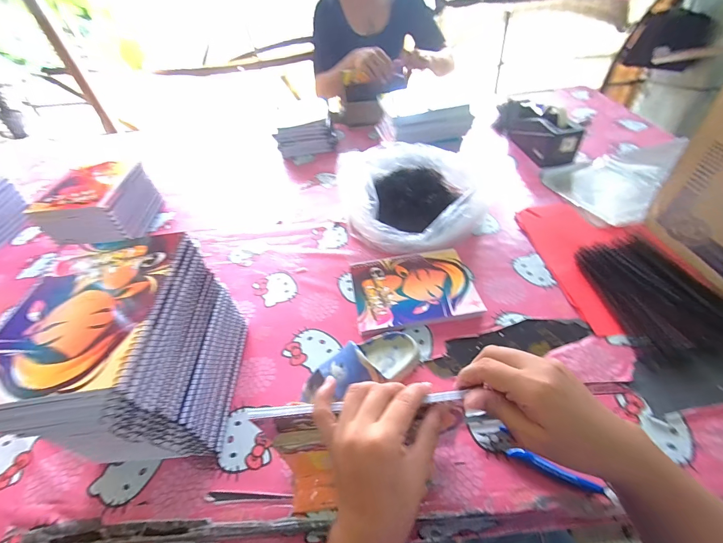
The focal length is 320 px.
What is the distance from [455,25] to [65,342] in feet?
6.297

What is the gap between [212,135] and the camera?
1.611m

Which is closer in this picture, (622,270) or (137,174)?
(622,270)

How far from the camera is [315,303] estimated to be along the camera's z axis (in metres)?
0.566

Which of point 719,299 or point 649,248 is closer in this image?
point 719,299

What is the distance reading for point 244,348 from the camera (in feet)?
1.667

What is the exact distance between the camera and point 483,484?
35.9 centimetres

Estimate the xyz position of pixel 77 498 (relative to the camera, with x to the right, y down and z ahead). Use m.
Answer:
(-0.336, 0.269, 0.382)

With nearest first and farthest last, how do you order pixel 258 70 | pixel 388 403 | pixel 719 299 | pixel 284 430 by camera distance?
pixel 388 403 < pixel 284 430 < pixel 719 299 < pixel 258 70

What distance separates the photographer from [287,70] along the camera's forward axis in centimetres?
158.3

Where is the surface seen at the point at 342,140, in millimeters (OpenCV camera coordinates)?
(-62, -414, 1022)

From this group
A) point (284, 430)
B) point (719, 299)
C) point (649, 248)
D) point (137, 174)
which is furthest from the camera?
point (137, 174)

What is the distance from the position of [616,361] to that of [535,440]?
304mm

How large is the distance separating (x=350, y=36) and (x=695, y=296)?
4.168ft

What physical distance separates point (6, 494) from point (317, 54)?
139.2 centimetres

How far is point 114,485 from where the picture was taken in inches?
15.35

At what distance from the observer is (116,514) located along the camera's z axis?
36.8 centimetres

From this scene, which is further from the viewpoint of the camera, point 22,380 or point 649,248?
point 649,248

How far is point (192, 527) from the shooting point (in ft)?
1.164

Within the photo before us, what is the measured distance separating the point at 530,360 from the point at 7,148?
224.5 centimetres

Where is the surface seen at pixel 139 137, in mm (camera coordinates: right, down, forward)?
(-1072, -647, 1561)

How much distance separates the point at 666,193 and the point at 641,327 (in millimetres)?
294

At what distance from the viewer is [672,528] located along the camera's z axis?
25.2cm
